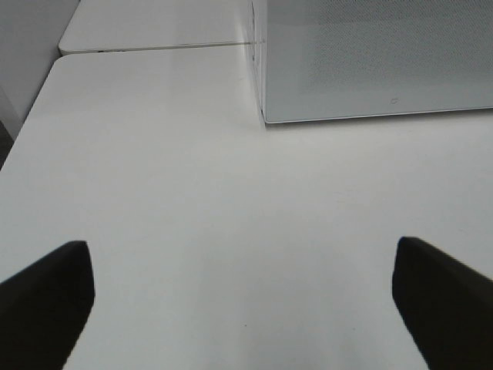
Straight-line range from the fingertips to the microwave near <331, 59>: 37.2 centimetres.
